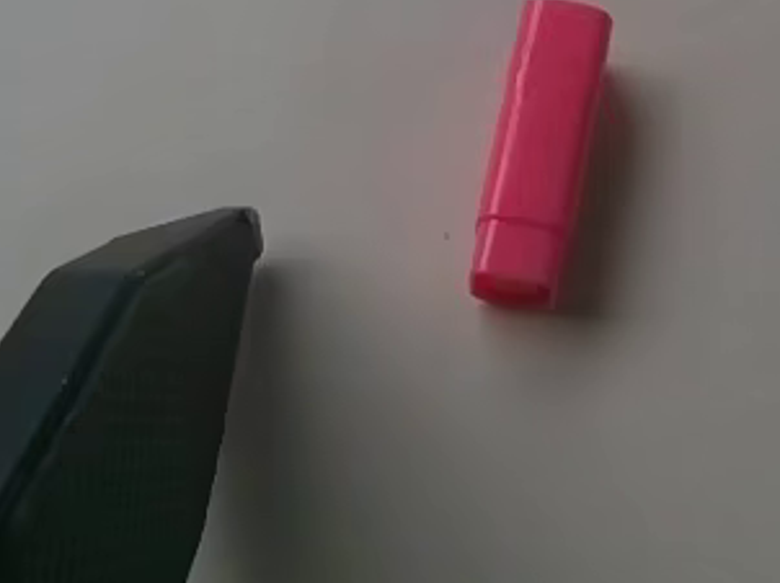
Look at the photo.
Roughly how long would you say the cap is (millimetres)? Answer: roughly 32 millimetres
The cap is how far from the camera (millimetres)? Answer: roughly 100 millimetres
